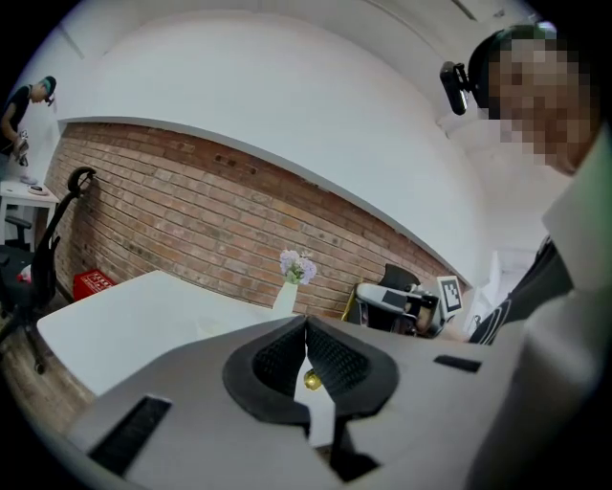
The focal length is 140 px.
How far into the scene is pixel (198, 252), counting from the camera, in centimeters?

I'd say 60.4 centimeters.

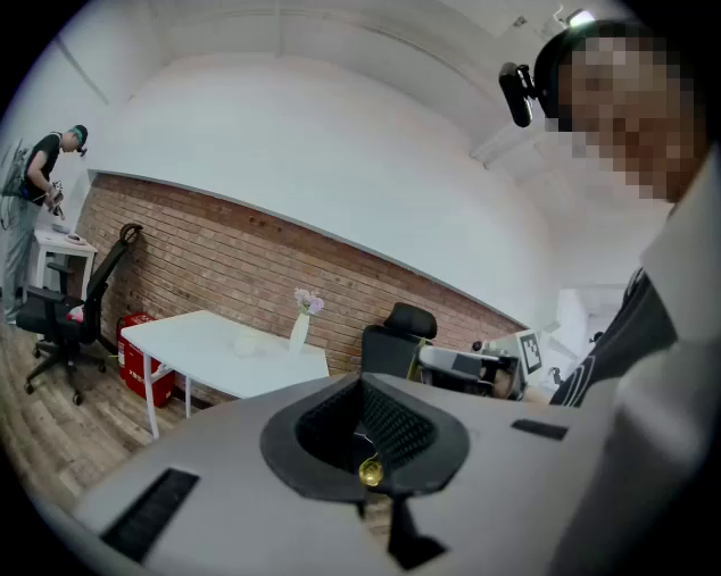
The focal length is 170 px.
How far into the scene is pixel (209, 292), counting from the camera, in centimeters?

I'd say 87.2 centimeters.

